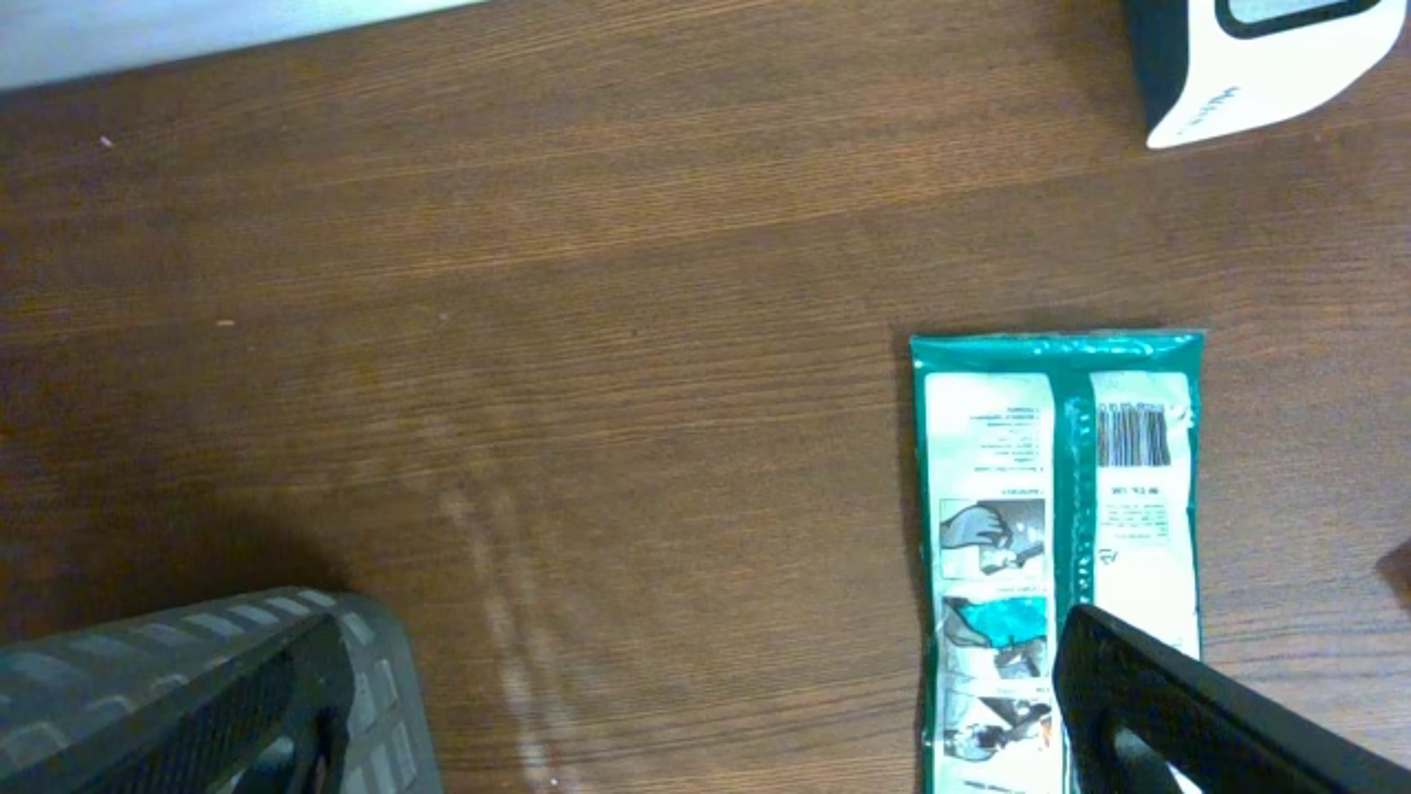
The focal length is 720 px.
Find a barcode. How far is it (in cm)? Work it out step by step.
Position in the image: (1129, 420)
Endpoints: (1099, 435), (1165, 435)
Span in the image = 1165 - 1099 = 66 px
Real span ≈ 3.3 cm
Depth = focal length · real span / span in the image = 720 · 3.3 / 66 = 36.0 cm
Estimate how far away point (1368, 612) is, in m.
0.351
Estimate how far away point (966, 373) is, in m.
0.357
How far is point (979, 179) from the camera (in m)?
0.373
